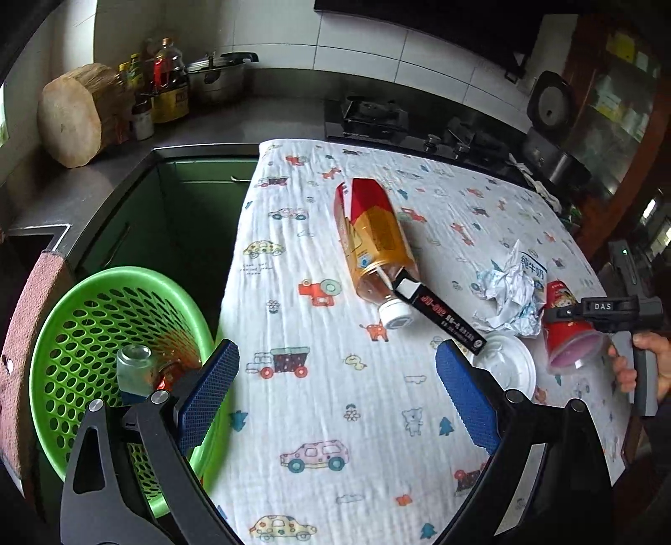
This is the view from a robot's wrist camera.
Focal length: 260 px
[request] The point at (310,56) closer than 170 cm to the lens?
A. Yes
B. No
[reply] A.
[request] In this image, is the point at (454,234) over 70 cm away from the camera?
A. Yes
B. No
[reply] B.
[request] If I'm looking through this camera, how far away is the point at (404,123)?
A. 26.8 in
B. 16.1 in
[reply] A.
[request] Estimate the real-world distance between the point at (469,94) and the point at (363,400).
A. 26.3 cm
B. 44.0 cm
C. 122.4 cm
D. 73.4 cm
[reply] C.
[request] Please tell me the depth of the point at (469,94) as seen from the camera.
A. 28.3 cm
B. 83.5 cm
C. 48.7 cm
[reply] B.
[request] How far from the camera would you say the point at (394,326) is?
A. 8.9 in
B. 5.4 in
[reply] A.
